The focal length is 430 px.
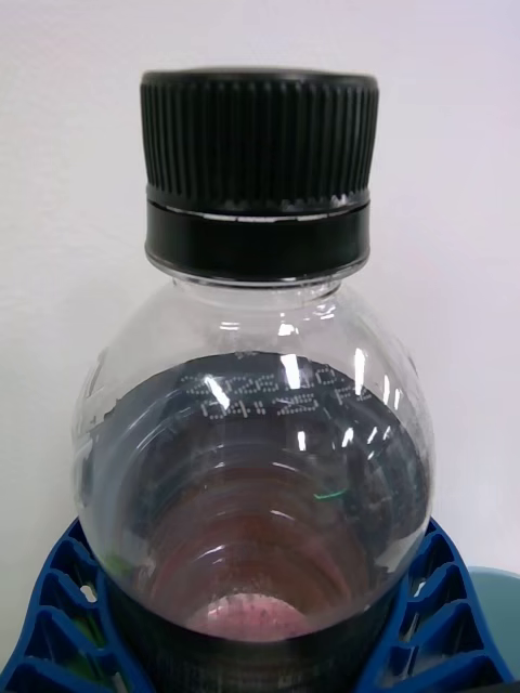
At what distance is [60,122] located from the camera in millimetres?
184

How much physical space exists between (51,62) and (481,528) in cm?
41.5

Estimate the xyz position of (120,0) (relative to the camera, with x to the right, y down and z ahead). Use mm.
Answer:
(-62, -158, 191)

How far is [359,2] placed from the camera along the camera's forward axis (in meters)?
0.221

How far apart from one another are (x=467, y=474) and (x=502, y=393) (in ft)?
0.228

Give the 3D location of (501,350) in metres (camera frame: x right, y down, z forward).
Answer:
(0.172, 0.001, 0.300)

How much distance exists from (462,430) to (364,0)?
0.917 feet

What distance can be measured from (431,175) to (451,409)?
16.2 cm

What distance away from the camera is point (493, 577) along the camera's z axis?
0.315m

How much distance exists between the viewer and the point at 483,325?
0.956ft

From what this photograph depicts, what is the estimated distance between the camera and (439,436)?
31.2 cm

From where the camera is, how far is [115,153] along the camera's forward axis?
0.620 feet

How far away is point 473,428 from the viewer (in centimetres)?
31.9

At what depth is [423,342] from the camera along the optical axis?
277 mm

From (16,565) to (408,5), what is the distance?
345 mm

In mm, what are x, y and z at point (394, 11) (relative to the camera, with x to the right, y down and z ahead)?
(73, -181, 226)

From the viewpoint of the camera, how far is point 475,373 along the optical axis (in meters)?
0.303
